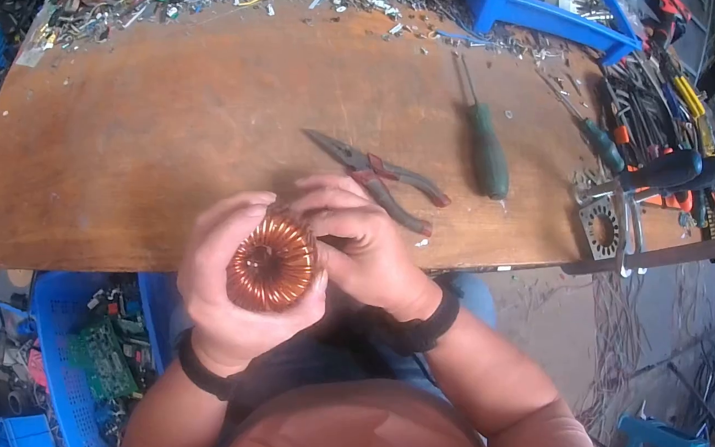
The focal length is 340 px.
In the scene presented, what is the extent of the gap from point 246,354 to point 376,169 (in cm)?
20.8

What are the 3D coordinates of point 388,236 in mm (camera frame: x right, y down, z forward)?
(24, 10, 258)

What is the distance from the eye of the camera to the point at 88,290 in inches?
34.39

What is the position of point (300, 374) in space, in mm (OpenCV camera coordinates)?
(-78, 209, 434)

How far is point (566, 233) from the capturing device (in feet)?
1.191

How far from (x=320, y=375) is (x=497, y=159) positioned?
1.172ft

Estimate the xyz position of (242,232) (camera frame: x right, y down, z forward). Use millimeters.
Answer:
(-58, 4, 165)

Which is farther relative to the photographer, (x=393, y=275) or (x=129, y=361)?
(x=129, y=361)

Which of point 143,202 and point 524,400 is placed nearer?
point 524,400

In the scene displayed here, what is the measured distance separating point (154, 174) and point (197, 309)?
0.214 metres

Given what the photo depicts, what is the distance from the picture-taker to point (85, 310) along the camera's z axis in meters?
0.762

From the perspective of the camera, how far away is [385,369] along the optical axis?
448 mm

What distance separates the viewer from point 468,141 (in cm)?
36.3

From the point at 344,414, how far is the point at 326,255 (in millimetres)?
157

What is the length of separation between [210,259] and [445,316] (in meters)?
0.208

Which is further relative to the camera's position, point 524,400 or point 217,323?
point 524,400

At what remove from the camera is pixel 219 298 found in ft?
0.557

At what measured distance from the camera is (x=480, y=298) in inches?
22.12

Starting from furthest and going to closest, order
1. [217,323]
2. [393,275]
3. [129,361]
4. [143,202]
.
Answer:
[129,361] → [143,202] → [393,275] → [217,323]

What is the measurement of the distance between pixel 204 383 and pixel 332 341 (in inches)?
10.91

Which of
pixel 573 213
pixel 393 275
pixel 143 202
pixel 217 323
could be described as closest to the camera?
pixel 217 323

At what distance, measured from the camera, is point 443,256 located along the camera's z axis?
1.114 feet

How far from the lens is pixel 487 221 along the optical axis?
13.84 inches
